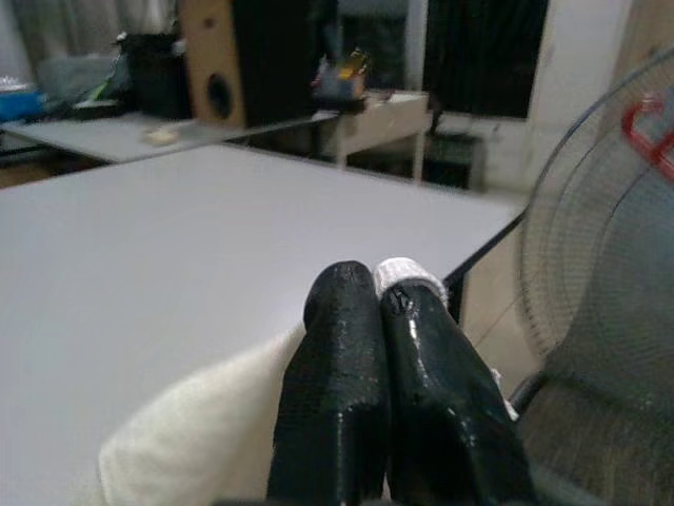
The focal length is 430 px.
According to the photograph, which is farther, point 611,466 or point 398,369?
point 611,466

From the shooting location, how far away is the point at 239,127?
1030mm

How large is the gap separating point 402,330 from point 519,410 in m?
0.60

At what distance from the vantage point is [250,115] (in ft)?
3.32

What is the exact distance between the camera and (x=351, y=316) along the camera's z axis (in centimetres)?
7.0

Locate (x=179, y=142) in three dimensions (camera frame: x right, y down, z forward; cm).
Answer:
(-34.6, -23.9, 91.1)

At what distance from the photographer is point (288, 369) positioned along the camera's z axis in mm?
67

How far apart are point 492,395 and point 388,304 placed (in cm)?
2.4

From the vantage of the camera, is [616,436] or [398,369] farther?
[616,436]

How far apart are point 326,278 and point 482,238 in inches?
14.82

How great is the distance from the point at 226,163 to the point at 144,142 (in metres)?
0.25

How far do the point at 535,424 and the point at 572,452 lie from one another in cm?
5.2

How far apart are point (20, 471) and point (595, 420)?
593 millimetres

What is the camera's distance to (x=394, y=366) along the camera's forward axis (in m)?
0.07

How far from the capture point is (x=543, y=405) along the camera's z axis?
579 millimetres

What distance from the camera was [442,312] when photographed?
76 millimetres

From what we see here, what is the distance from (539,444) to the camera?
1.754ft

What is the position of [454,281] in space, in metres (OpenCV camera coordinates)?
(0.103, 0.025, 0.389)

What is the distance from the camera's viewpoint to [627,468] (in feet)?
1.61

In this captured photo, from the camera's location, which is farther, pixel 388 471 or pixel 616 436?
pixel 616 436

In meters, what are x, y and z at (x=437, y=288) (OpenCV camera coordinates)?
(0.019, 0.007, 0.086)
